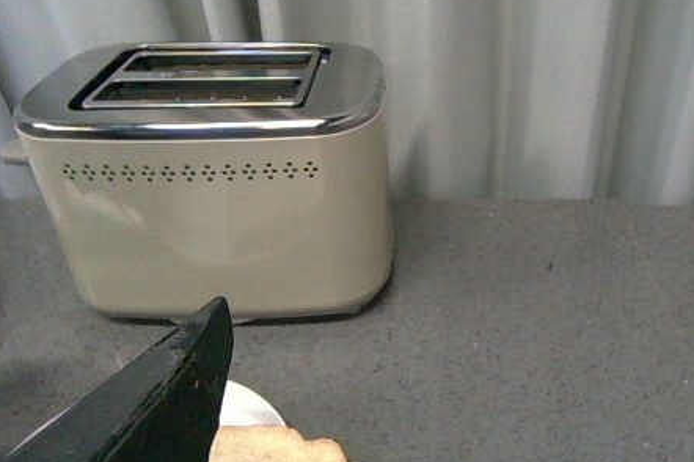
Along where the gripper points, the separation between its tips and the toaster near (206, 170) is 11 in.
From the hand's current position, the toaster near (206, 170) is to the left.
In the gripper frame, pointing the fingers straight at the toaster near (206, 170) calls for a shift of 6 in to the left and 5 in down.
